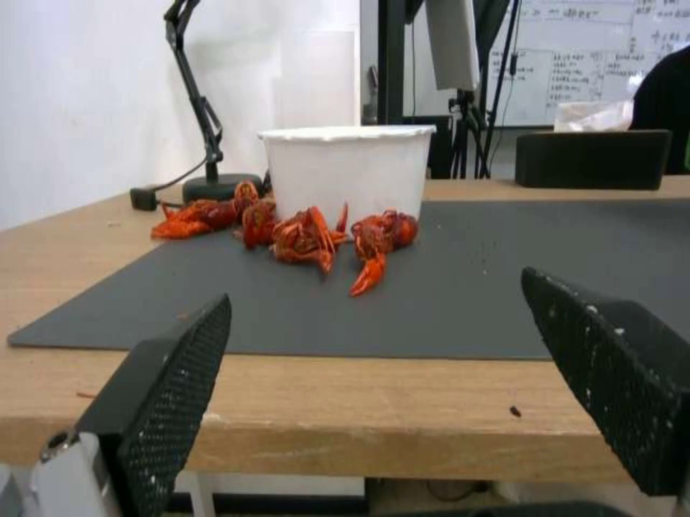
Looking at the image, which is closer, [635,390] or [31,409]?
[635,390]

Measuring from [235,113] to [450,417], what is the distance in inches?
29.40

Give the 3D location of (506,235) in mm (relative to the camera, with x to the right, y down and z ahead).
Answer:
(186, -23, 404)

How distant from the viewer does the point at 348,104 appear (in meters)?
0.72

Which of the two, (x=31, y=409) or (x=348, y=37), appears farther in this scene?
(x=348, y=37)

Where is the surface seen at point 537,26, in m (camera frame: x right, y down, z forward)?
(1.280, -1.178, 2.308)

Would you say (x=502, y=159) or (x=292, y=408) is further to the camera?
(x=502, y=159)

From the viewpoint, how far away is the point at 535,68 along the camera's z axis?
237.3 cm

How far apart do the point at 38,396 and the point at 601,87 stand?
3.08 metres

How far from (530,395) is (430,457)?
0.06 m

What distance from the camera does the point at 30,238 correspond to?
0.45 m

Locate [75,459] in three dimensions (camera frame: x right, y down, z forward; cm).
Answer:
(-4.7, 2.6, 6.0)

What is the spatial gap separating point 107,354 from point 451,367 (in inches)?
8.28

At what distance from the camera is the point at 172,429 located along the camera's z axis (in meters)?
0.08

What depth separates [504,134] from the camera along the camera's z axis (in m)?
2.58

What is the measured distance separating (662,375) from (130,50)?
0.94m

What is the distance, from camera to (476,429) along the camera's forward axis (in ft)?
0.52

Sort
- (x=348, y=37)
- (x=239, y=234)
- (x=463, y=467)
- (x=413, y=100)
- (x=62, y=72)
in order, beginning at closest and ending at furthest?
(x=463, y=467)
(x=239, y=234)
(x=348, y=37)
(x=62, y=72)
(x=413, y=100)

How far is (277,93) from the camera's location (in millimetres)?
759

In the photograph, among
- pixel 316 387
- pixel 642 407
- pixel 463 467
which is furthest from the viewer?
pixel 316 387

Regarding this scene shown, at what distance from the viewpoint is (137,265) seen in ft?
1.16

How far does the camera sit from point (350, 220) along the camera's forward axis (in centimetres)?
37.6
